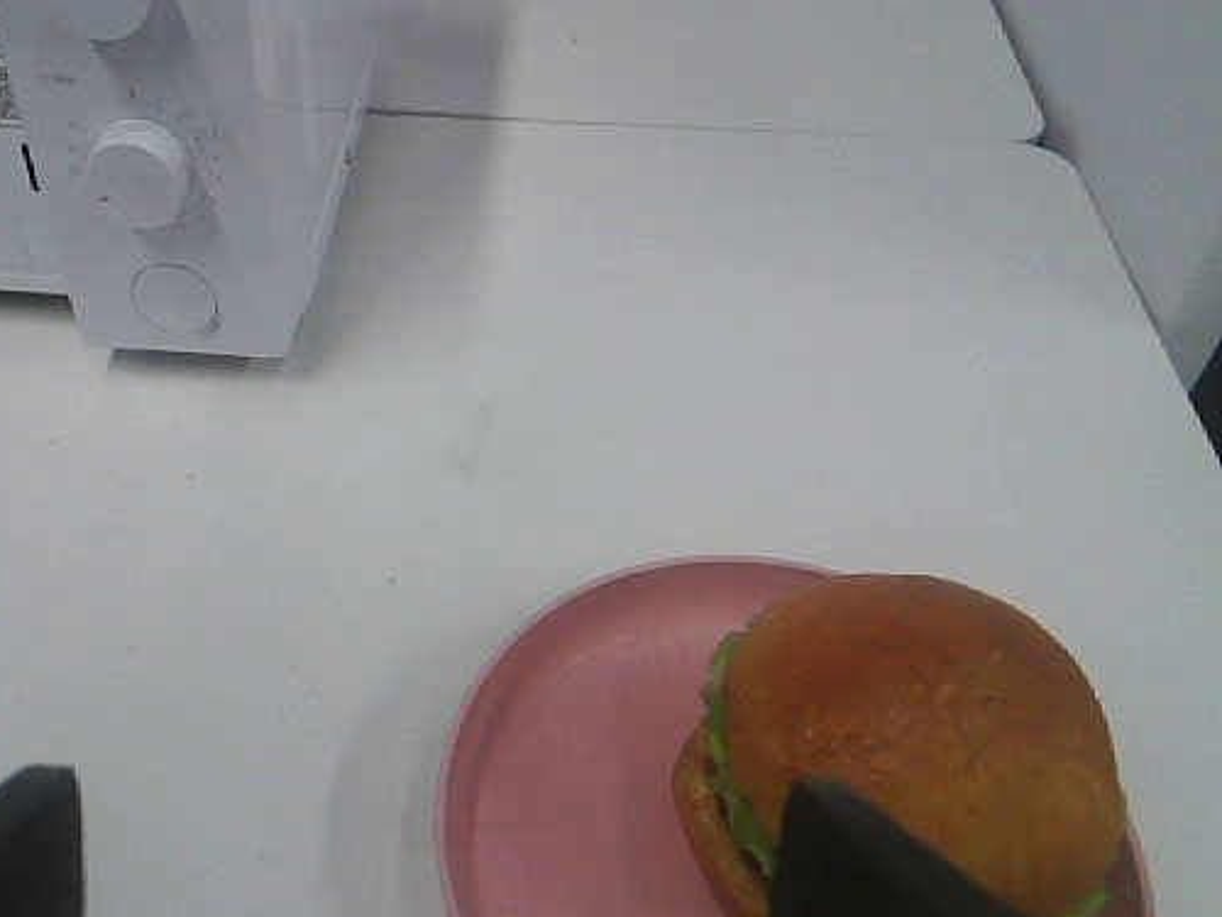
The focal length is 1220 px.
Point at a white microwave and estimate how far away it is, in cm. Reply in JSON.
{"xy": [184, 172], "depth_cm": 45.6}
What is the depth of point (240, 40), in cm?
42.8
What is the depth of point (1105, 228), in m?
0.614
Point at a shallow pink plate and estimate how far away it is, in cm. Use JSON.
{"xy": [575, 905], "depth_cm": 36.2}
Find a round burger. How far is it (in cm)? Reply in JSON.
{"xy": [929, 734], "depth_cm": 29.3}
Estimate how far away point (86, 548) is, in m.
0.473
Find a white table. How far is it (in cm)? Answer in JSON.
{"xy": [270, 588], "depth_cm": 45.8}
